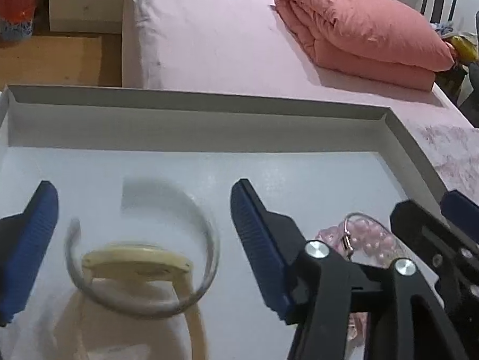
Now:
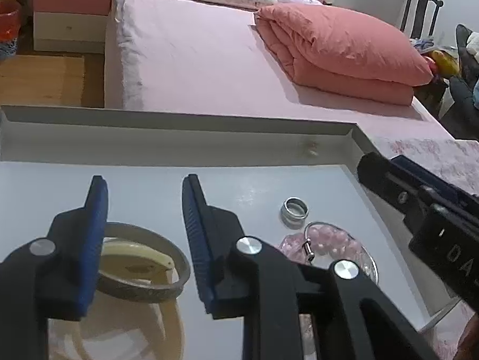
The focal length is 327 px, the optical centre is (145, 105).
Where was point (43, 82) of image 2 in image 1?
[59, 63]
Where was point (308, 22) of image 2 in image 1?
[329, 3]
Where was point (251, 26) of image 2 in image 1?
[271, 7]
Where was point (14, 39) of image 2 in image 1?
[29, 20]
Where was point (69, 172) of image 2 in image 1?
[83, 157]
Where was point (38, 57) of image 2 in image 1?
[54, 37]
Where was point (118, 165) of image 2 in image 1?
[136, 150]
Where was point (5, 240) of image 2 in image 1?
hidden
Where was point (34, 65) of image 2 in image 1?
[51, 46]
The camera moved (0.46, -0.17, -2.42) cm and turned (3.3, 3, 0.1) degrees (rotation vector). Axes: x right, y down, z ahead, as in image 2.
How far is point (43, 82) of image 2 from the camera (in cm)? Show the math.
In image 1: (59, 63)
Lens distortion: small
With the camera's turn undone = (59, 63) rotated by (-3.3, -3, -0.1) degrees = (41, 82)
Parallax in x = 41 − 43 = -2 px, too small to triangulate
Depth by eye ≈ 160.2 cm
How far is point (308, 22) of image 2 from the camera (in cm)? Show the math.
In image 1: (329, 3)
Lens distortion: too large to triangulate
Depth by eye ≈ 103.1 cm
